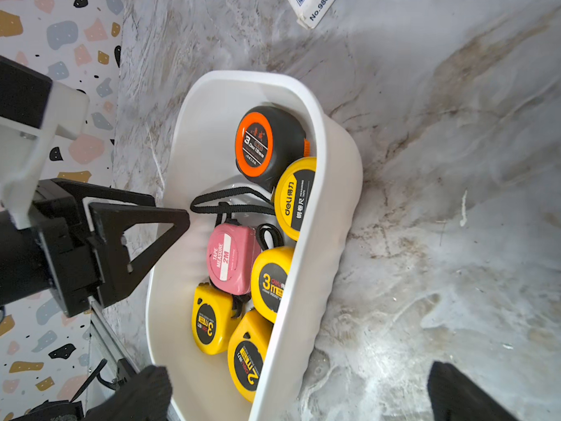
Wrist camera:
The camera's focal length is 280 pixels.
Question: I'm curious how wide the tape measure at pixel (271, 144) is.
A: 6 cm
B: 16 cm
C: 3 cm
D: 9 cm
Answer: A: 6 cm

Question: Where along the depth axis is the tape measure at pixel (271, 144), counting from the camera?
A: 19 cm
B: 39 cm
Answer: A: 19 cm

